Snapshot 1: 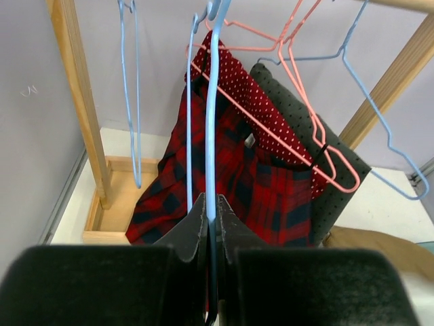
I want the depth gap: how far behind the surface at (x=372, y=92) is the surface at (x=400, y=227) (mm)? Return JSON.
{"estimate_mm": 327}
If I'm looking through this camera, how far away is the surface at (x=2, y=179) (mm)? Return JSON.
{"estimate_mm": 473}
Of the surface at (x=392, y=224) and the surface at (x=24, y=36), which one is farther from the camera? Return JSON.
{"estimate": "surface at (x=392, y=224)"}
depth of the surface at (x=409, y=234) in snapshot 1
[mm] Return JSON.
{"estimate_mm": 815}
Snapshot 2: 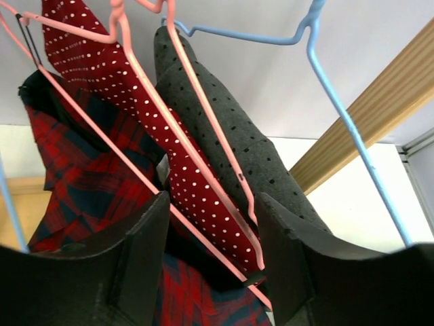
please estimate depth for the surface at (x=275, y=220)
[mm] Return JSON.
{"estimate_mm": 102}
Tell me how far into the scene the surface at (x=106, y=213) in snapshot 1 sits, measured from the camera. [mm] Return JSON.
{"estimate_mm": 661}
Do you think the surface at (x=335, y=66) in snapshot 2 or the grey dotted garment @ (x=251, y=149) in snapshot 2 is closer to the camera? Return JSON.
{"estimate": "grey dotted garment @ (x=251, y=149) in snapshot 2"}
